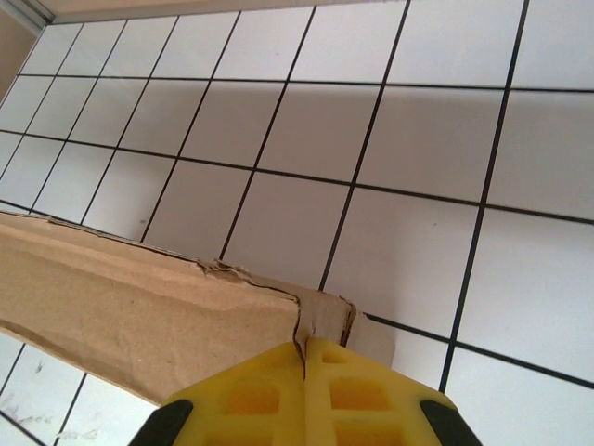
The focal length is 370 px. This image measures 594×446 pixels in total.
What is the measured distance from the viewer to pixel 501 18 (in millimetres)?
307

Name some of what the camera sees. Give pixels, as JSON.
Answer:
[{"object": "box", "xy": [139, 315]}]

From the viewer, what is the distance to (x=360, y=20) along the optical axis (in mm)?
362

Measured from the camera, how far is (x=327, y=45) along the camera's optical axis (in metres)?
0.368

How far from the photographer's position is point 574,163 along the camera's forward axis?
0.251 meters

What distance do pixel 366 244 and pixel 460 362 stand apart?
0.104m

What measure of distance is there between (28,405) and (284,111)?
382 mm

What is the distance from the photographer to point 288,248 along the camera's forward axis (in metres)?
0.310

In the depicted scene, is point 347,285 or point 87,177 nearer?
point 347,285

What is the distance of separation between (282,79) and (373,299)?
240 millimetres

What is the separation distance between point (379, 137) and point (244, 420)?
11.32 inches

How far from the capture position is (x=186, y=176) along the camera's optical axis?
38.0cm

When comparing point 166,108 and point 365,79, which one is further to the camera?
point 166,108

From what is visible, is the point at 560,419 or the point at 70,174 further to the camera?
the point at 70,174

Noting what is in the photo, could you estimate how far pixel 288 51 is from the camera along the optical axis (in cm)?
38.5

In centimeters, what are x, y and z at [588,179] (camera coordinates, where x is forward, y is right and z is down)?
(24.5, 19.7, -3.2)

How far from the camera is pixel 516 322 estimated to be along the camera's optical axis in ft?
0.766

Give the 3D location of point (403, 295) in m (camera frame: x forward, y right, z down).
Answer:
(0.264, 0.077, 0.049)
